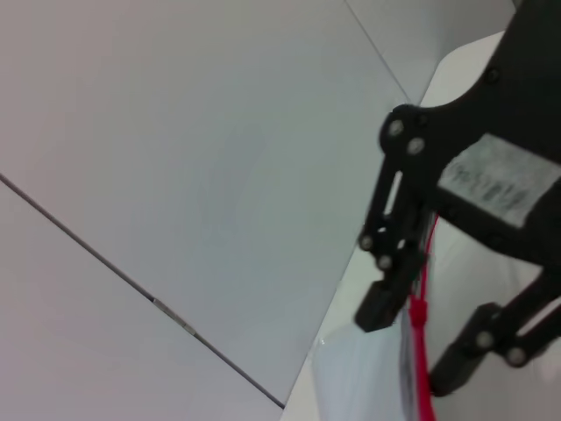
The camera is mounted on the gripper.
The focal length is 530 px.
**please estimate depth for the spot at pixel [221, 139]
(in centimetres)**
Approx. 45.9cm

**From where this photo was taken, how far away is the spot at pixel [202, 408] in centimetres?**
Approx. 42.1cm

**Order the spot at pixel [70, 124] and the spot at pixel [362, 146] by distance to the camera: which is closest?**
The spot at pixel [70, 124]

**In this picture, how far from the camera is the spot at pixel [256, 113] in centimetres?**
Approx. 49.0cm

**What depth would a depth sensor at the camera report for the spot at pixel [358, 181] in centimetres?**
Approx. 58.0cm

